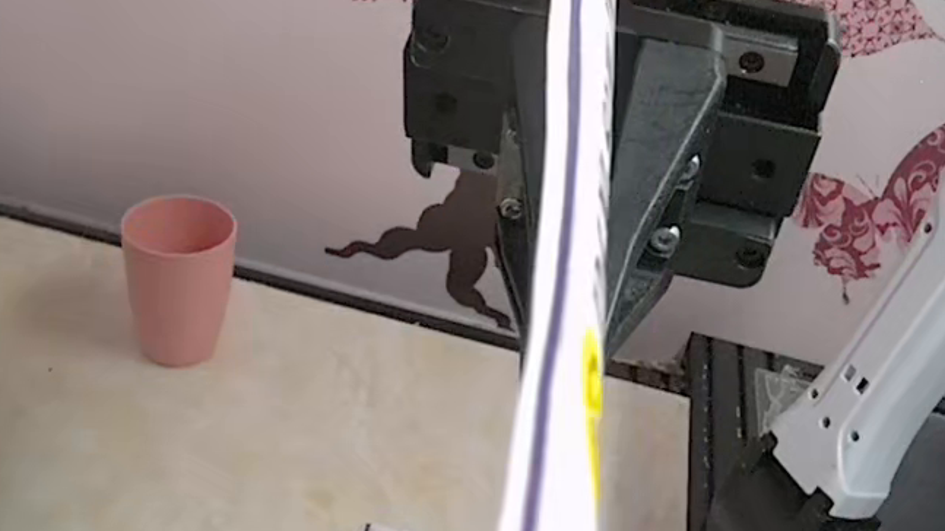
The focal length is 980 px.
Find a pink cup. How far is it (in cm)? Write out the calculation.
Location: (177, 231)
Endpoints: (178, 196), (178, 366)
Span in the image = 366 - 196 = 170 px
Real span ~ 12.1 cm
Depth = focal length * real span / span in the image = 980 * 12.1 / 170 = 69.8 cm
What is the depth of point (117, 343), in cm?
75.7
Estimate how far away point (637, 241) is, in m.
0.193
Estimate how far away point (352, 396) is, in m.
0.767
